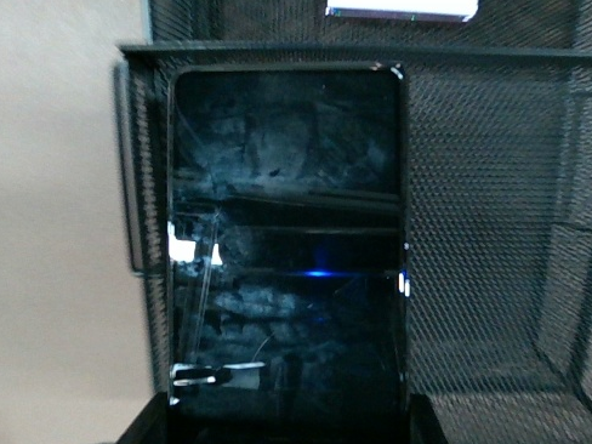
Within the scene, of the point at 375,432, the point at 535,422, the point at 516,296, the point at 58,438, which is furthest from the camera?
the point at 58,438

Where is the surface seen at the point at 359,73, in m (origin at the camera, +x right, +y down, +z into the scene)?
(0.018, -0.042, 0.135)

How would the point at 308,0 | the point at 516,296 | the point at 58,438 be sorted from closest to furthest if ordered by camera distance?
1. the point at 308,0
2. the point at 516,296
3. the point at 58,438

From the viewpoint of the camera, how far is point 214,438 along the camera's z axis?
13.8 cm

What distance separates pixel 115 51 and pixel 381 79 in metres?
0.24

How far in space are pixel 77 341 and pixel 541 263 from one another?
1.141ft

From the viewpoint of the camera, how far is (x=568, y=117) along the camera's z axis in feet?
1.01

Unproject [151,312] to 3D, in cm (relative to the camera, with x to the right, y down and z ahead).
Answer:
(-6.0, 3.8, 19.7)

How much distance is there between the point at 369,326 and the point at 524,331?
25.4cm

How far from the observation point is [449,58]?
17.7 cm

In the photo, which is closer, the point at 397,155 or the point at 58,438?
the point at 397,155

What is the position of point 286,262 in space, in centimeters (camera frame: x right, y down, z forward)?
(-0.3, 1.2, 13.8)

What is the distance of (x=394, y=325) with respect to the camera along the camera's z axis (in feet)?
0.44

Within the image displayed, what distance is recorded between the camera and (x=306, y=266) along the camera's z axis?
13.8 centimetres

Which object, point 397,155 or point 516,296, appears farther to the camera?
point 516,296

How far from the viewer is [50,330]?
35.6 centimetres

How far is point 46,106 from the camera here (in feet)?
1.07

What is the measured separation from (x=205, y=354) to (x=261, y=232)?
0.04 metres

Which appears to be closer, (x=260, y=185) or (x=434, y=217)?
(x=260, y=185)

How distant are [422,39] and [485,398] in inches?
9.37

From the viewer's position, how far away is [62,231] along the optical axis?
34.2cm

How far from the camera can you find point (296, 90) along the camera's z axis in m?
0.14

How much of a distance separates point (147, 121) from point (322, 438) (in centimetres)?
13.2
